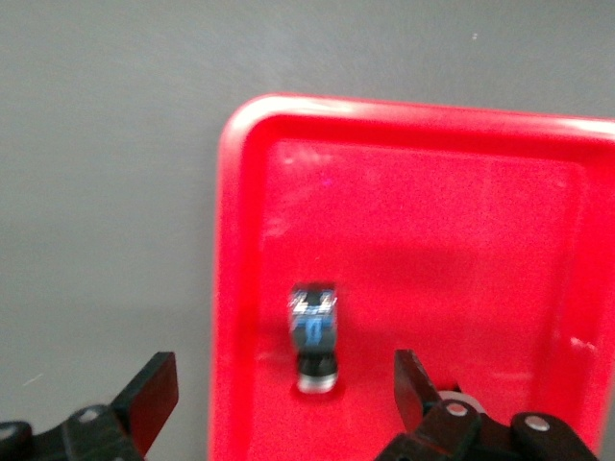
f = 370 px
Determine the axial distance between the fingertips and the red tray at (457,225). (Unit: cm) approximately 9.5 cm
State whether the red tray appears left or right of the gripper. right
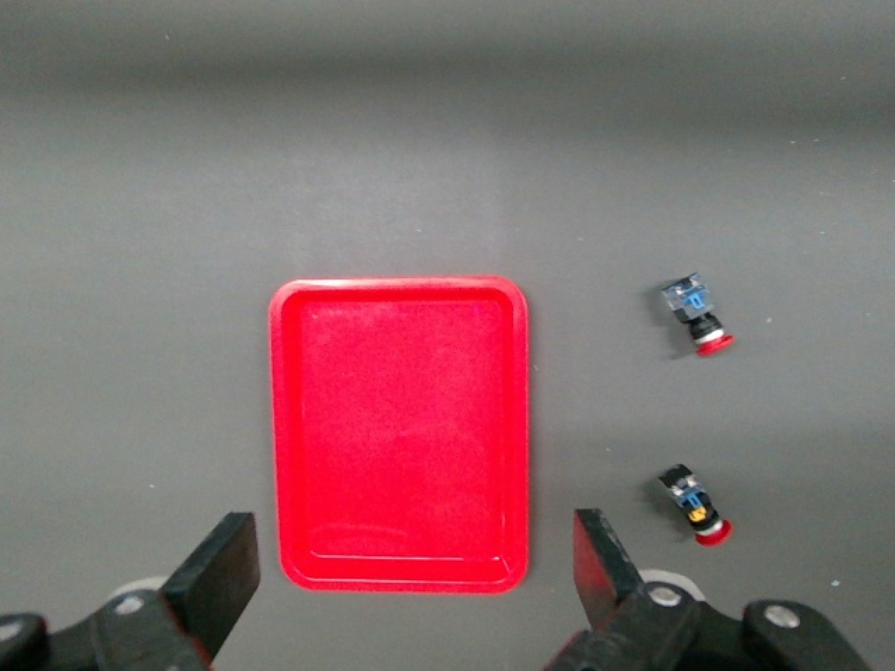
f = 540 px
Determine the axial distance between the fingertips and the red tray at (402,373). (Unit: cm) approximately 41.7 cm
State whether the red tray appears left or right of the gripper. left
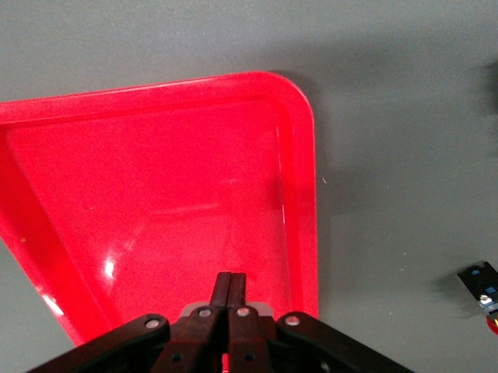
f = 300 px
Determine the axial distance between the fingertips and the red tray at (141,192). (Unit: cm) approximately 9.8 cm
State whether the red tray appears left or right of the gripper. left
